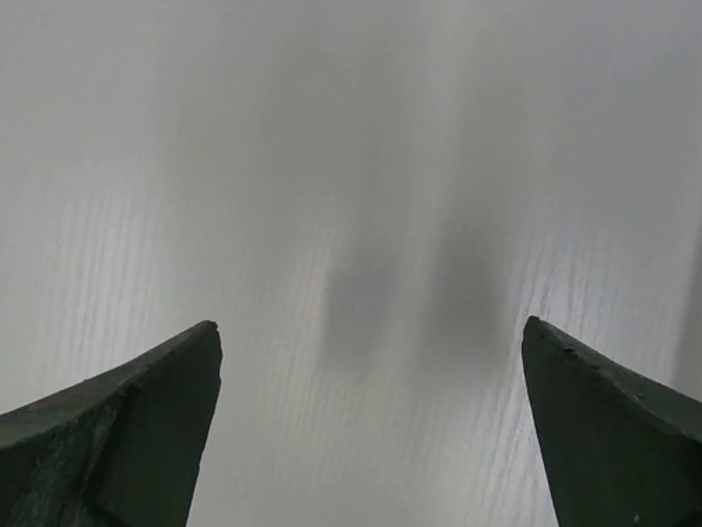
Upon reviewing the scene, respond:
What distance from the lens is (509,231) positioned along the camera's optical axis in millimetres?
217

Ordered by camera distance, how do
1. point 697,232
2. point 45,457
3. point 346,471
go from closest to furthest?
point 45,457 < point 697,232 < point 346,471

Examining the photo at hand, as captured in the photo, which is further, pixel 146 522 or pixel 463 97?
pixel 463 97

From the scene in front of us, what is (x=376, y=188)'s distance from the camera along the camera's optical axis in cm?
22.4

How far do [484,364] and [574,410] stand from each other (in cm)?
11.2

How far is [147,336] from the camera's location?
24.1cm

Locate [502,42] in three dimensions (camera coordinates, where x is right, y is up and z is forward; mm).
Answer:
(61, 88, 214)

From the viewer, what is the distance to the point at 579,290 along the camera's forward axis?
0.701 feet

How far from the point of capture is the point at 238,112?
0.231 metres

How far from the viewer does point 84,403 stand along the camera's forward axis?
9.0 centimetres

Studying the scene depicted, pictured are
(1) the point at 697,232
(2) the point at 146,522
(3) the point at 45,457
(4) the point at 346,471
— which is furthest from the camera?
(4) the point at 346,471

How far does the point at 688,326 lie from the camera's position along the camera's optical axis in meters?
0.208

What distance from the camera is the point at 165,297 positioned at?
23.9 centimetres

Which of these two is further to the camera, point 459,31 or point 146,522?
point 459,31

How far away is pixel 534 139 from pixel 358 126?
2.80 inches

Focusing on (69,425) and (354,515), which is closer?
(69,425)

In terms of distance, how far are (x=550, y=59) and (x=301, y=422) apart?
0.180 meters

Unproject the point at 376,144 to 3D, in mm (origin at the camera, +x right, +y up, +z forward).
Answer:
(11, 48, 223)

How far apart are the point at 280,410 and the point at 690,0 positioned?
23.3 centimetres

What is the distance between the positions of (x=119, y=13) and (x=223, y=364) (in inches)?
6.12

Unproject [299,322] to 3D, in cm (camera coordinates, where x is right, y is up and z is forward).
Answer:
(-2.1, -2.4, 23.1)

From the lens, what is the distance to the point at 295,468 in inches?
9.24

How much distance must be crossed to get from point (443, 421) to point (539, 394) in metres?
0.096
